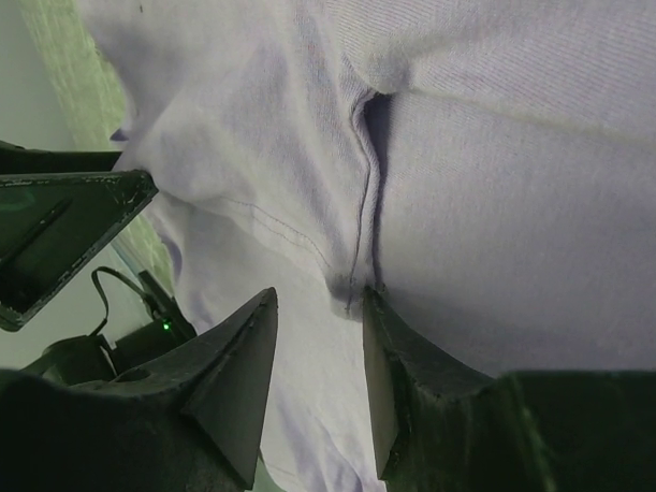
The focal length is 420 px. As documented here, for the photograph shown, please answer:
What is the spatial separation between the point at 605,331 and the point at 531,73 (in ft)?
0.18

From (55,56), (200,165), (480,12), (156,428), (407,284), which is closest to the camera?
(156,428)

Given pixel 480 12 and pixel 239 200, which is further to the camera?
pixel 239 200

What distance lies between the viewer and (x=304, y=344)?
0.727 feet

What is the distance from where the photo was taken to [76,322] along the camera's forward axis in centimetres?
70.6

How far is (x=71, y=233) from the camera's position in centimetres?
18.9

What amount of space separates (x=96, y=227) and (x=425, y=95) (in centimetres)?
16.1

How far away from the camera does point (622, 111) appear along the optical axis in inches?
2.68

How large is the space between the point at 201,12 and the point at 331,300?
0.382ft

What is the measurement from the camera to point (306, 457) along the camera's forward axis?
30.2 cm

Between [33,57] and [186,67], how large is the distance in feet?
1.44

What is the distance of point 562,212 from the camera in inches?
3.35

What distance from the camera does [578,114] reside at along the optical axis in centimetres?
7.2

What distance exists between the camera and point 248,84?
0.452 ft

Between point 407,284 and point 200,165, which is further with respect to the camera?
point 200,165

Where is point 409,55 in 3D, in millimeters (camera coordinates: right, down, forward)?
(17, -40, 89)

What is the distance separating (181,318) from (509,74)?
0.44 m

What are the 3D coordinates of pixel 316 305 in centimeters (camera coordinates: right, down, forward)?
(-0.5, 2.7, 18.9)

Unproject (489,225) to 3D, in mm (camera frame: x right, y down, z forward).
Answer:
(38, -5, 100)

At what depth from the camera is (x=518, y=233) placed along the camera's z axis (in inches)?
3.75

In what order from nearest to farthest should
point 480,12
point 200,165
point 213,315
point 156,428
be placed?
point 156,428 → point 480,12 → point 200,165 → point 213,315

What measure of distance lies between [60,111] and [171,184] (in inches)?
18.14

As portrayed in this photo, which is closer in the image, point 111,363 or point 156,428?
point 156,428
